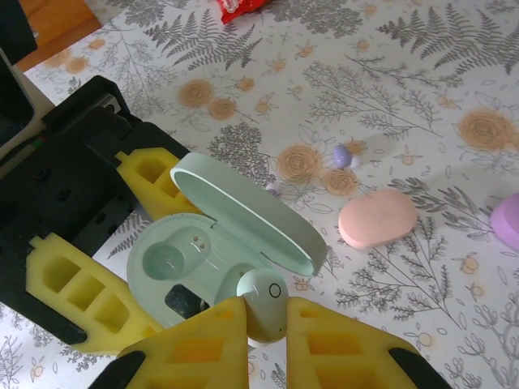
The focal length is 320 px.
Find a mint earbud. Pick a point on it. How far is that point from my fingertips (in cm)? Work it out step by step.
Where the fingertips would meet: at (265, 314), depth ≈ 9.3 cm
Mint earbud: at (263, 303), depth ≈ 8.7 cm
Forward = object depth - fingertip depth = 8.7 - 9.3 = -0.6 cm
Right of the fingertips ≈ -0.1 cm
Down from the fingertips ≈ -0.5 cm
Straight-line distance = √(forward² + right² + down²) = √((-0.6)² + (-0.1)² + (-0.5)²) = 0.8 cm
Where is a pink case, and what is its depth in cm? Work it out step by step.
Position in the image: (377, 219)
Edges: (339, 230), (414, 205)
Size in the image = √((414 - 339)² + (230 - 205)²) = 79 px
Physical size ≈ 6.1 cm
Distance from the camera = focal length × physical size / size in the image = 320 × 6.1 / 79 = 24.7 cm
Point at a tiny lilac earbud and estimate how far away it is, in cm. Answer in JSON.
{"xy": [341, 155], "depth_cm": 28.1}
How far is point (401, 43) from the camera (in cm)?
34.3
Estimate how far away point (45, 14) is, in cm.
42.5
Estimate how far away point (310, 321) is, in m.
0.07
